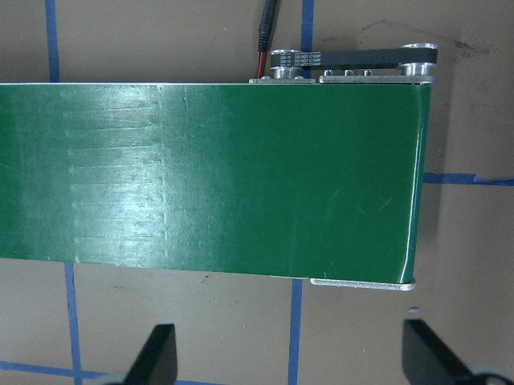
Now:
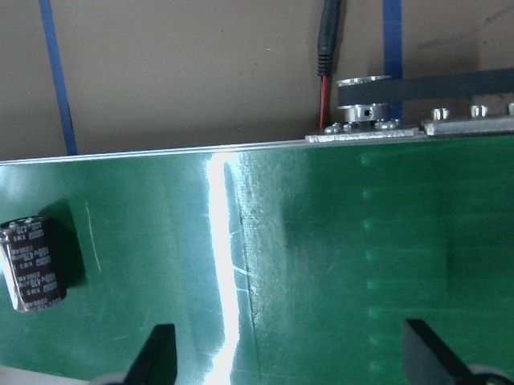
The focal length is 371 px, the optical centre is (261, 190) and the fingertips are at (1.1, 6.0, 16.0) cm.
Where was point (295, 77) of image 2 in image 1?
[242, 50]
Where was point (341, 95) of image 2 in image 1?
[272, 60]
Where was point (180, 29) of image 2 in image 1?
[160, 6]
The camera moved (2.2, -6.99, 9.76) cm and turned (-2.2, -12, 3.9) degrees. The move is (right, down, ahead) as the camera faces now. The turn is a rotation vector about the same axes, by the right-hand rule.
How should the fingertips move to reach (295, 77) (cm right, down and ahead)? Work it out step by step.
Match in image 1: (242, 50)
Lens distortion: small
Without the rotation = (242, 50) rotated by (2.2, 12, -3.9) degrees = (310, 31)
Shift in y = 31 - 77 = -46 px
Pixels from centre = 31 - 190 = -159 px
Depth = (focal length × move down - pixels from centre × move ahead) / shift = (371 × (-6.99) - (-159) × 9.76) / (-46) = (-2593.29 - (-1551.84)) / (-46) = -1041.45 / (-46) = 22.6 cm
Right of the camera = (x - centre x) × depth / focal length = (295 - 261) × 22.6 / 371 = 2.1 cm
Down from the camera = (y - centre y) × depth / focal length = (77 - 190) × 22.6 / 371 = -6.9 cm
Offset = (right, down, depth) - fingertips = (2.1, -6.9, 22.6) - (1.1, 6.0, 16.0) = (1.0, -12.9, 6.6) cm
If I closed now, would that point be between the fingertips? no
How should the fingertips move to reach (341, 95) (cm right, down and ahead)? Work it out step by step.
Match in image 1: (272, 60)
Lens distortion: small
Without the rotation = (272, 60) rotated by (2.2, 12, -3.9) degrees = (342, 37)
Shift in y = 37 - 95 = -58 px
Pixels from centre = 37 - 190 = -153 px
Depth = (focal length × move down - pixels from centre × move ahead) / shift = (371 × (-6.99) - (-153) × 9.76) / (-58) = (-2593.29 - (-1493.28)) / (-58) = -1100.01 / (-58) = 19.0 cm
Right of the camera = (x - centre x) × depth / focal length = (341 - 261) × 19.0 / 371 = 4.1 cm
Down from the camera = (y - centre y) × depth / focal length = (95 - 190) × 19.0 / 371 = -4.9 cm
Offset = (right, down, depth) - fingertips = (4.1, -4.9, 19.0) - (1.1, 6.0, 16.0) = (3.0, -10.9, 3.0) cm
If I closed now, would that point be between the fingertips? no
